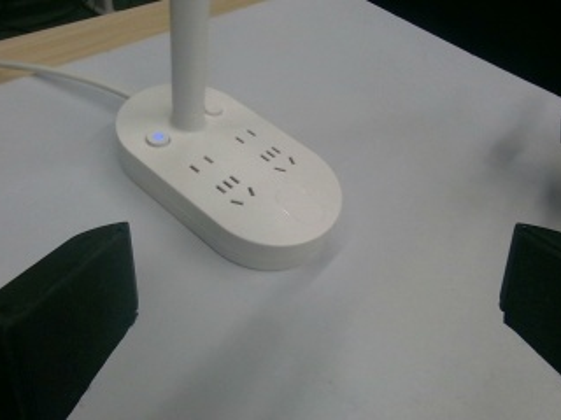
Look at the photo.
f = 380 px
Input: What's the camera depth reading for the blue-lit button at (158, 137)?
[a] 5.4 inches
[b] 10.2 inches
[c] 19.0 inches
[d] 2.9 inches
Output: b
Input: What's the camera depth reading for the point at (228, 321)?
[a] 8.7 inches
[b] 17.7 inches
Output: a
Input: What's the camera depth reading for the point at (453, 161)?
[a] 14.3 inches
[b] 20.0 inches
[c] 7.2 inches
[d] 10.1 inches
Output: a
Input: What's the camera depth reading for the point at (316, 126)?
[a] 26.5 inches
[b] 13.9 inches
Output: b
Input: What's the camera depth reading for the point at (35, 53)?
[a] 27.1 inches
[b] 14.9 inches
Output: b
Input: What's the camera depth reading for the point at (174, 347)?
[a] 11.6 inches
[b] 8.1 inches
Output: b
